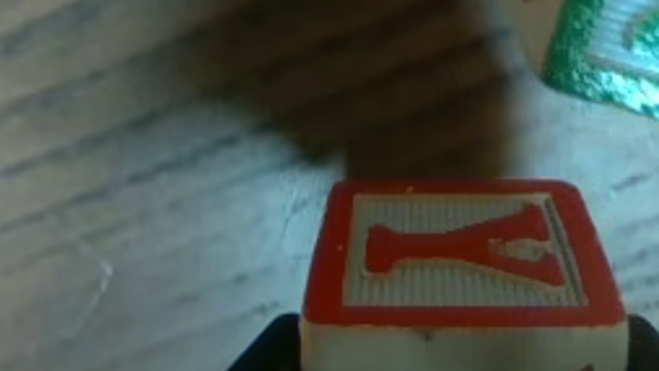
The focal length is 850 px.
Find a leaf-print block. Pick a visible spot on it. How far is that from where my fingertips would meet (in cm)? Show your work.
Where the fingertips would meet: pixel (440, 362), depth ≈ 9.5 cm
Leaf-print block: pixel (460, 307), depth ≈ 8.1 cm
Forward = object depth - fingertip depth = 8.1 - 9.5 = -1.4 cm
Right of the fingertips ≈ 0.2 cm
Down from the fingertips ≈ -1.0 cm
Distance = sqrt(forward^2 + right^2 + down^2) = sqrt((-1.4)^2 + 0.2^2 + (-1.0)^2) = 1.7 cm
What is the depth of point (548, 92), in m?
0.115
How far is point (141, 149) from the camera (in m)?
0.112
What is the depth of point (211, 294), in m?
0.122
